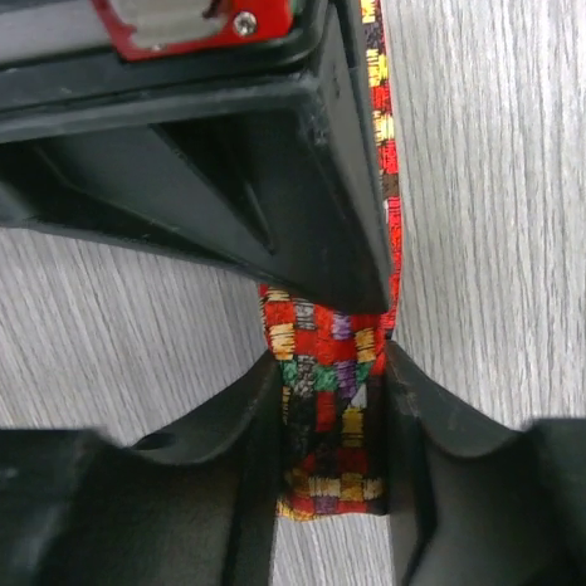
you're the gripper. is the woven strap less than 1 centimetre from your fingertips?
no

